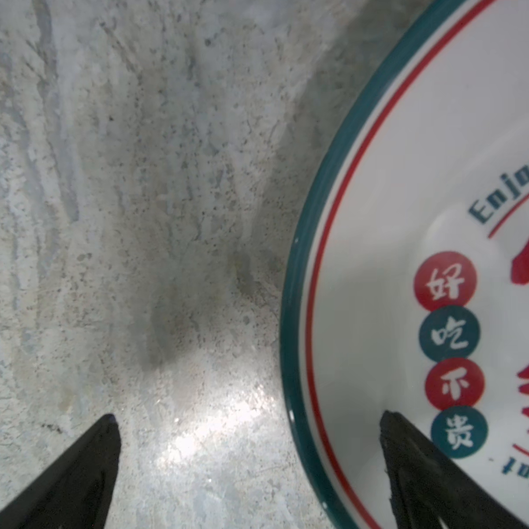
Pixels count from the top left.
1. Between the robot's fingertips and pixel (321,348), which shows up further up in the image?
pixel (321,348)
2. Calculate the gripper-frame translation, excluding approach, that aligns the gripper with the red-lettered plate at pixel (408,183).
4.5 cm right, 6.8 cm up
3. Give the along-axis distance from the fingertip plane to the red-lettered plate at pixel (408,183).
2.0 cm
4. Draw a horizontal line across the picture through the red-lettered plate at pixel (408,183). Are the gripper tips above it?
no
